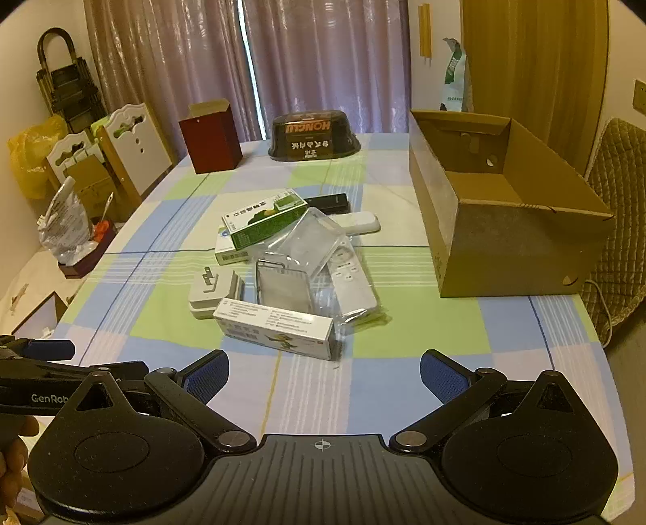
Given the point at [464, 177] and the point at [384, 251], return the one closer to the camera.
The nearer one is the point at [384, 251].
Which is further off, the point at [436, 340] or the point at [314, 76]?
The point at [314, 76] sits farther back.
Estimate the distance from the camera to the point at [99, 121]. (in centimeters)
I'd estimate 104.4 centimetres.
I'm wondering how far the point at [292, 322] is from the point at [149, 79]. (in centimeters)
Straight line: 188.9 centimetres.
